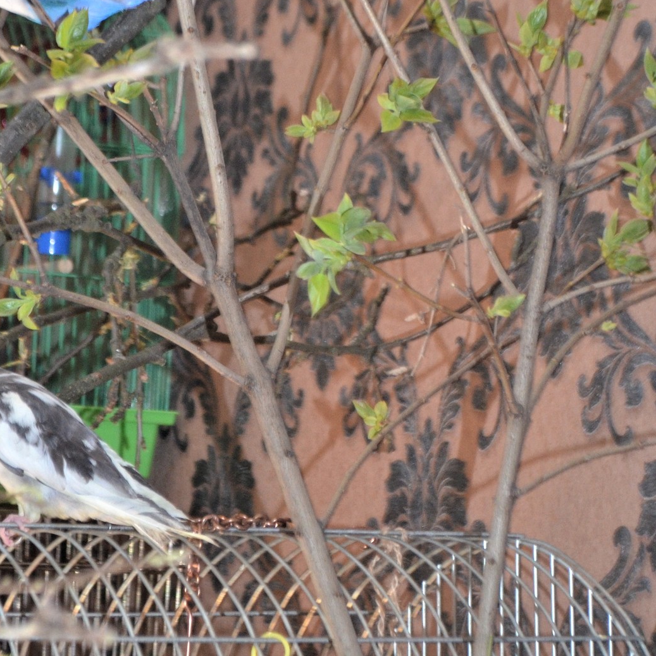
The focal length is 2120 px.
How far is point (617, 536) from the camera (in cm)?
138.9
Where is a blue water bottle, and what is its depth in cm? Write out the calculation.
Position in the image: (57, 199)
Opposite edges: (56, 271), (61, 127)
Span in the image = √((61 − 56)² + (271 − 127)²) = 144 px
True span ≈ 12.4 cm
Depth = focal length × true span ÷ span in the image = 2120 × 12.4 ÷ 144 = 182.6 cm
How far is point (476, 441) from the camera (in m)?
1.534
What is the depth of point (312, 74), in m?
1.744
